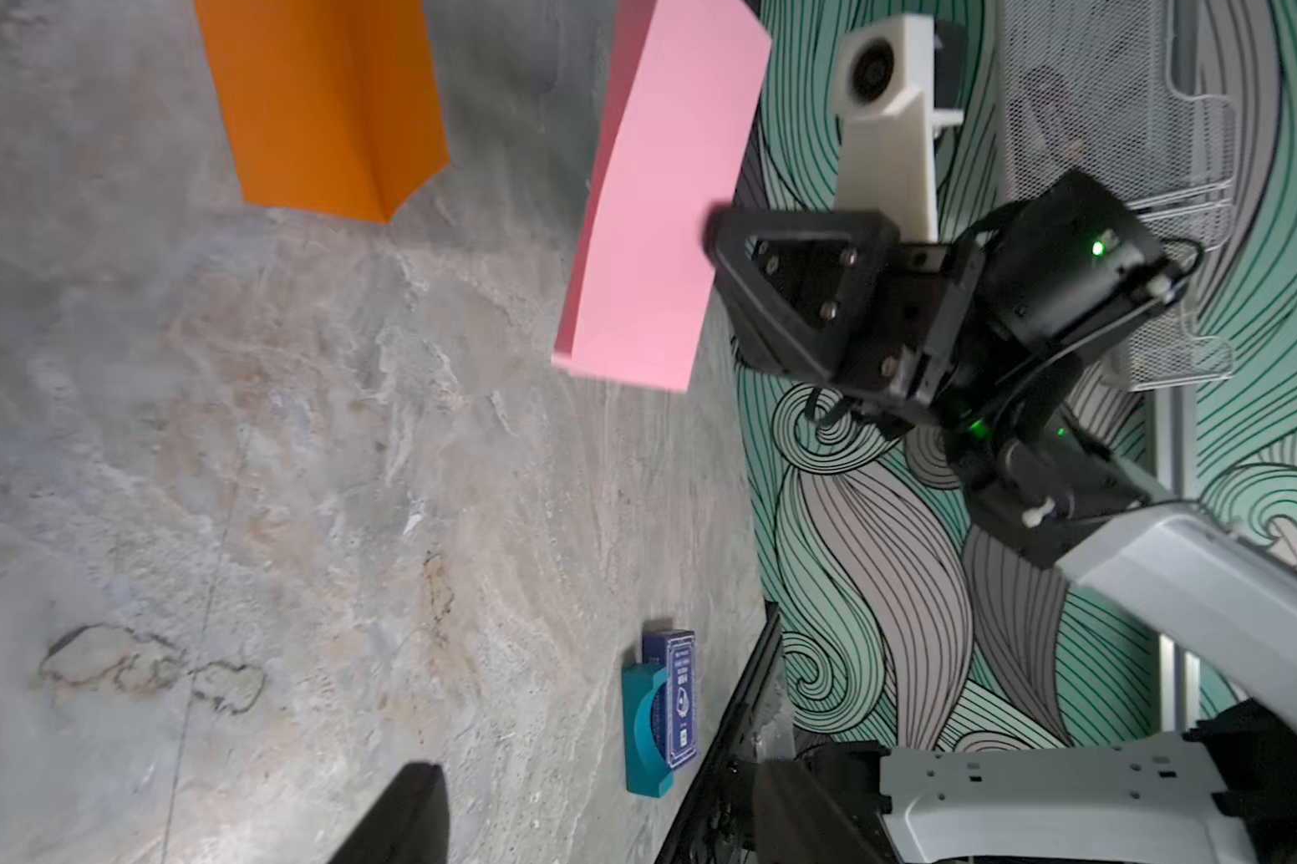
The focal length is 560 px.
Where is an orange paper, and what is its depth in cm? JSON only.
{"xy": [318, 48], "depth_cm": 21.6}
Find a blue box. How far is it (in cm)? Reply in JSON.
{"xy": [669, 647], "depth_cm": 41.4}
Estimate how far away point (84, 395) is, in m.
0.15
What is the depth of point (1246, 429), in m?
0.54
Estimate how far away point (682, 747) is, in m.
0.42
